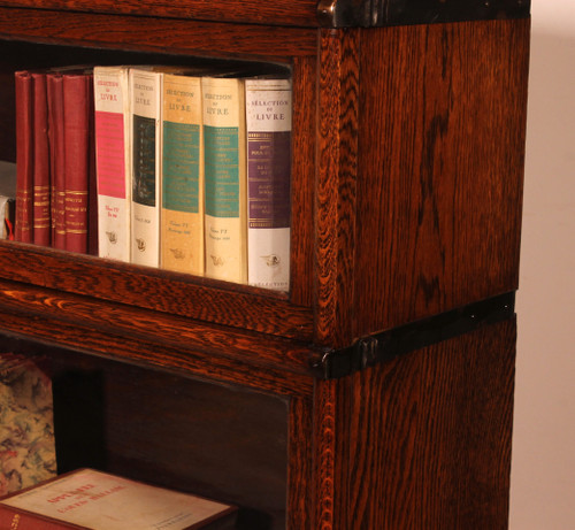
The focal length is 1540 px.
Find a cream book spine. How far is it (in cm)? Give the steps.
Pixel: (225, 178)
Edges: (223, 79), (228, 279)
Apparent span = sqrt((228 - 223)^2 + (279 - 79)^2) = 200 px
Physical span: about 19.4 cm
Depth = focal length * physical span / apparent span = 1540 * 19.4 / 200 = 149.4 cm
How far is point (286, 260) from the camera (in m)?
1.447
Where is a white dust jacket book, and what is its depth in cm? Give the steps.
Pixel: (112, 161)
Edges: (112, 67), (114, 258)
Apparent span = sqrt((114 - 112)^2 + (258 - 67)^2) = 191 px
Physical span: about 19.6 cm
Depth = focal length * physical span / apparent span = 1540 * 19.6 / 191 = 158.0 cm
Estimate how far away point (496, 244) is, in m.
1.571
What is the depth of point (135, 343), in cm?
154.7
